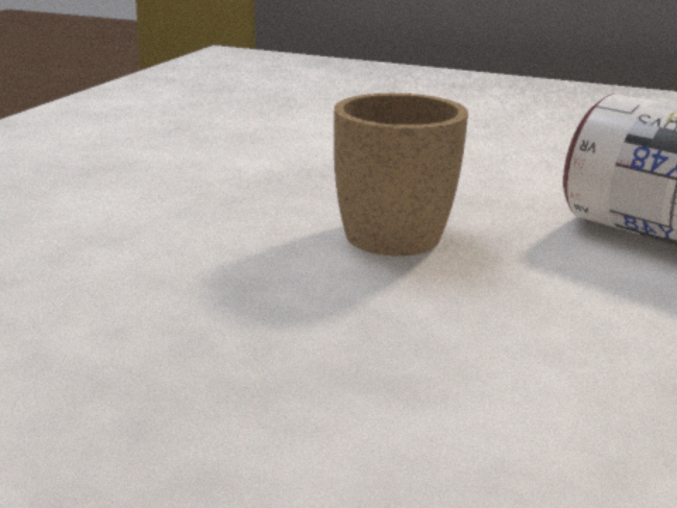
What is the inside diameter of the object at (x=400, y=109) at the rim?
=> 5.5 centimetres
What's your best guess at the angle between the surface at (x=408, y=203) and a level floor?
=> 83 deg
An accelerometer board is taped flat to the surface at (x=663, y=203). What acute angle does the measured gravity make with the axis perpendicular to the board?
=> 83 deg
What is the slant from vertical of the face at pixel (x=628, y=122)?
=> 55 deg
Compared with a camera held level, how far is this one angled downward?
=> 25 deg
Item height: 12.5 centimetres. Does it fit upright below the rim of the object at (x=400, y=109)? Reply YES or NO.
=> NO
